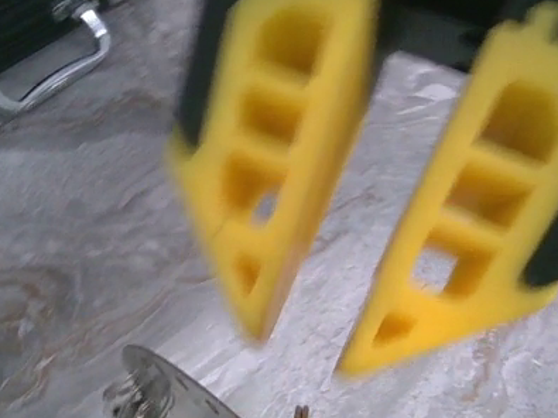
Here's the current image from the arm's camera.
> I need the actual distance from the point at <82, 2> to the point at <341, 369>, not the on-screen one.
Straight line: 38.4 cm.
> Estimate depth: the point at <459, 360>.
28.5 cm.
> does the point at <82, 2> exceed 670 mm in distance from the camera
no
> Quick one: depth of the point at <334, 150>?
That's 10.6 cm.
